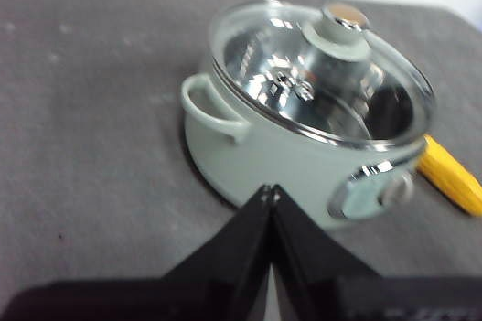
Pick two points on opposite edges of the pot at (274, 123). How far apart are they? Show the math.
Real span ≈ 21.8 cm
Opposite edges: (186, 79), (423, 138)
Span in pixels = sqrt((423 - 186)^2 + (138 - 79)^2) = 244 px
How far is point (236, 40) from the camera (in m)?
0.426
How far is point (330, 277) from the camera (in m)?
0.077
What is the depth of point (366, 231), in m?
0.453
